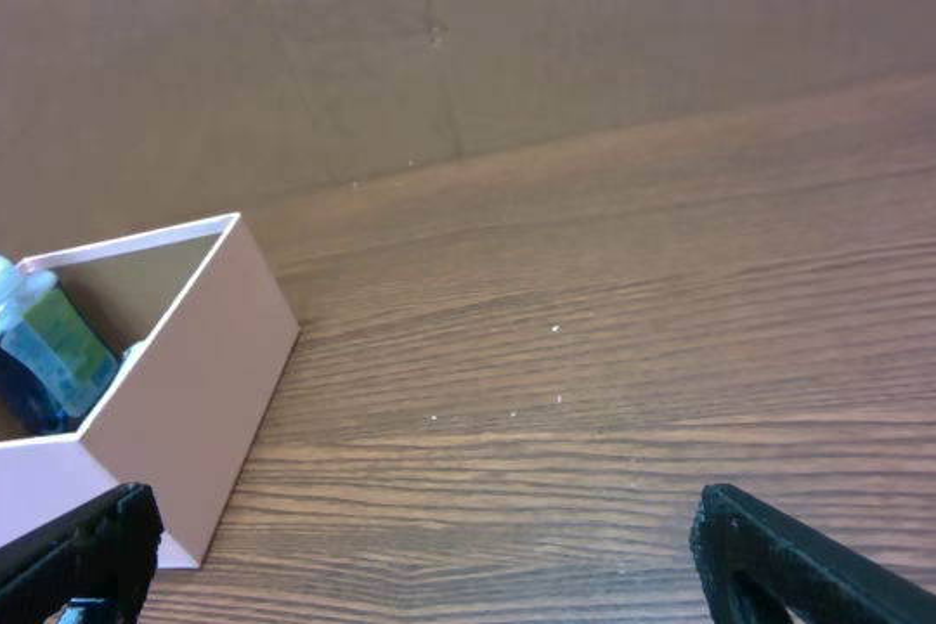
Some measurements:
Query: How far is the bottle displaced sideways from the gripper fingers?
A. right by 25.2 centimeters B. left by 25.2 centimeters
Result: B
Query: Is the box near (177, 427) positioned to the left or right of the gripper in this frame?
A. left B. right
Result: A
Query: what's the forward distance to the box from the fingertips along the gripper's axis
A. 10.7 centimeters B. 34.1 centimeters C. 23.2 centimeters D. 15.8 centimeters
Result: D
Query: How far in front of the end effector tip, along its axis, is the bottle?
A. 23.9 centimeters B. 10.9 centimeters C. 52.3 centimeters
Result: A
